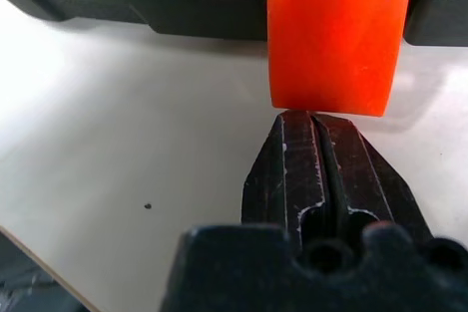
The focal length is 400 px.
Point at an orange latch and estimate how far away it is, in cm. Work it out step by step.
Position in the image: (334, 28)
Opposite edges: (267, 21), (402, 27)
Apparent size = sqrt((402 - 267)**2 + (27 - 21)**2) = 135 px
Actual size ~ 2.7 cm
Depth = focal length * actual size / apparent size = 400 * 2.7 / 135 = 8.0 cm
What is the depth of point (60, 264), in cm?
10.0
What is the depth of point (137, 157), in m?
0.11
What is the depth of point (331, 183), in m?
0.07
